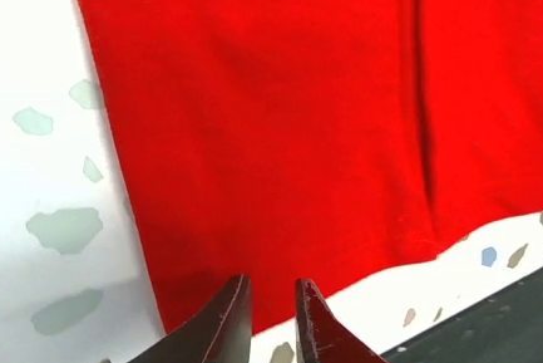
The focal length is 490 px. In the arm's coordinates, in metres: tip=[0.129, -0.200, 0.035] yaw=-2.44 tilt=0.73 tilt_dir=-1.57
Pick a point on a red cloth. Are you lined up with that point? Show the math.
Red cloth: at (339, 81)
Spot straight below the gripper: (237, 256)
Error right in the image ≈ 0.042 m
Error up in the image ≈ 0.057 m
Image right, in the arm's axes = (cos(yaw), sin(yaw)) = (cos(-2.44), sin(-2.44)) = (-0.764, -0.645)
Image up, in the arm's axes = (-sin(yaw), cos(yaw)) = (0.645, -0.764)
Move = error right * image right + error up * image up = 0.042 * (-0.764, -0.645) + 0.057 * (0.645, -0.764) = (0.005, -0.071) m
Target = tip + move = (0.129, -0.200) + (0.005, -0.071) = (0.134, -0.271) m
Distance to move = sqrt(0.005^2 + (-0.071)^2) = 0.071 m
Lined up (within 0.02 m)? 0.071 >= 0.02, so no
